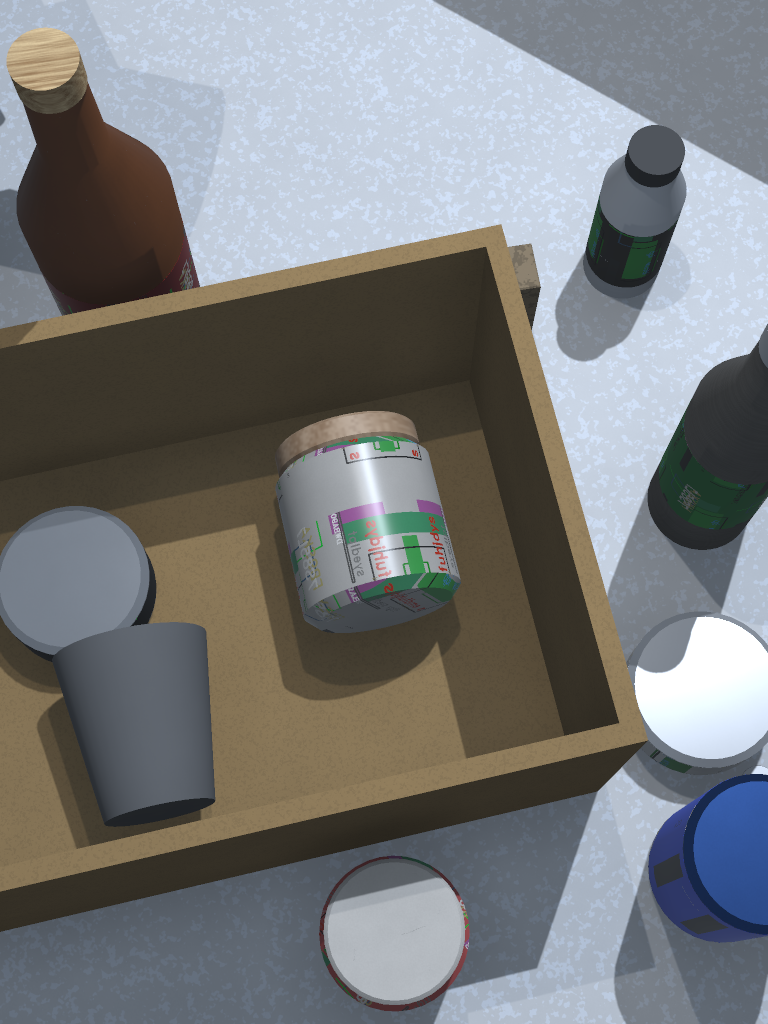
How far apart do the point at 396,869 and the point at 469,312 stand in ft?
0.960

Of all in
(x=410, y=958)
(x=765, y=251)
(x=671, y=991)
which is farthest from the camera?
(x=765, y=251)

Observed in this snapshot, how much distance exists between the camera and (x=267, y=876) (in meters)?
0.814

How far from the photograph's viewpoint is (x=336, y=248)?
928 mm

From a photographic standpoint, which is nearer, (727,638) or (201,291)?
(201,291)

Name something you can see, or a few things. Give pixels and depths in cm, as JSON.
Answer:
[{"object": "bottle", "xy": [636, 214], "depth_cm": 82.6}, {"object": "jar", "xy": [394, 933], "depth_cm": 70.4}]

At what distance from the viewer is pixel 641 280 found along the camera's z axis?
2.943 feet

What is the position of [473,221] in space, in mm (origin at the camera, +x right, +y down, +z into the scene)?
(55, -179, 934)

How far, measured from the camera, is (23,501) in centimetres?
87.6

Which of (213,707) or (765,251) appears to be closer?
(213,707)

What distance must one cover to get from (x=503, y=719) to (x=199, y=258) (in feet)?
1.101

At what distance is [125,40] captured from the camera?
975 mm

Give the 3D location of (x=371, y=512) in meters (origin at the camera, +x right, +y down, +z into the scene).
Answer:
(-0.006, 0.000, 0.782)

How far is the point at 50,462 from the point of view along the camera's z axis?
871mm

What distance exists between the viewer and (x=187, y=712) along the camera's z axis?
773 millimetres

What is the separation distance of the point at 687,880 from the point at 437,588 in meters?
0.192

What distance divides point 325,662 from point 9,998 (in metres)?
0.242

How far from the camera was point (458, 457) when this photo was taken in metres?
0.883
